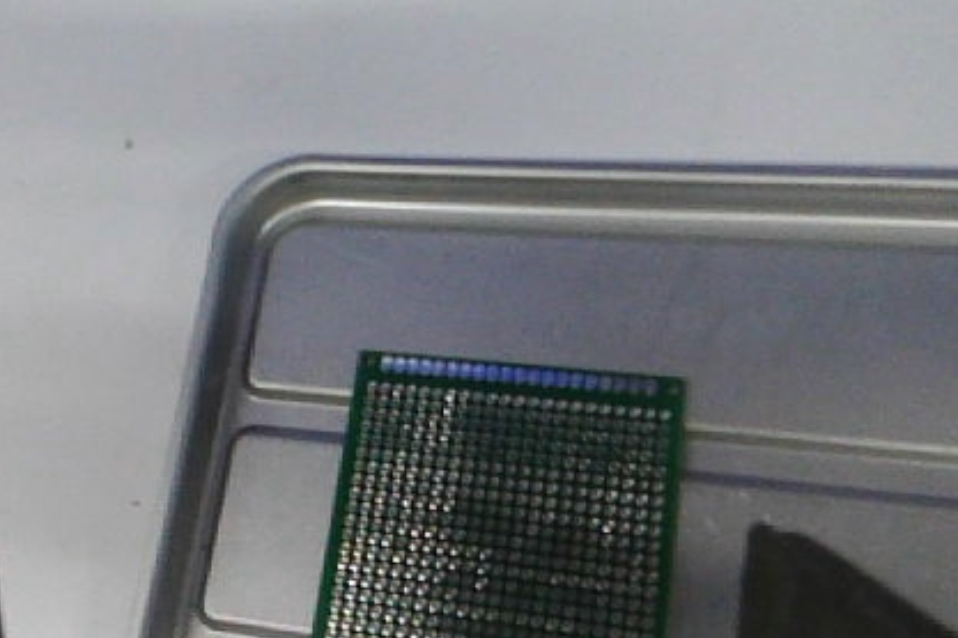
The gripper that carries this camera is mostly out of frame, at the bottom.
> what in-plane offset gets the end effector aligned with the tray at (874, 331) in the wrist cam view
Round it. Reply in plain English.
I'd say 3 in right and 0 in up.
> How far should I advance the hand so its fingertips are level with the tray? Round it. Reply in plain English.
The tray: 3 in.
